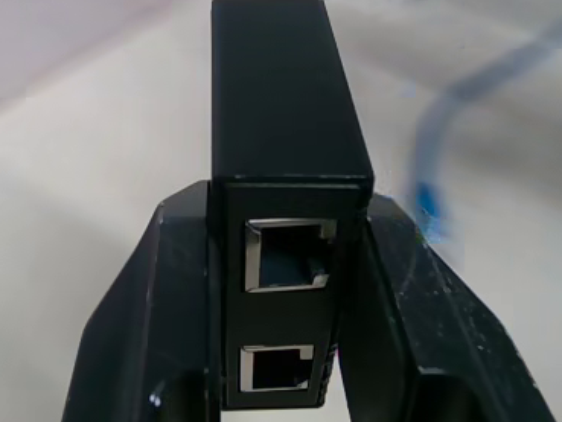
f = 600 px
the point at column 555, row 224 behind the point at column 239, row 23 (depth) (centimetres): 17
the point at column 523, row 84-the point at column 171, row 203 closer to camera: point at column 171, row 203
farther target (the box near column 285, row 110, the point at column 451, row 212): point at column 451, row 212
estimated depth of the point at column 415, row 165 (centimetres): 28
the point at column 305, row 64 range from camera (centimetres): 9
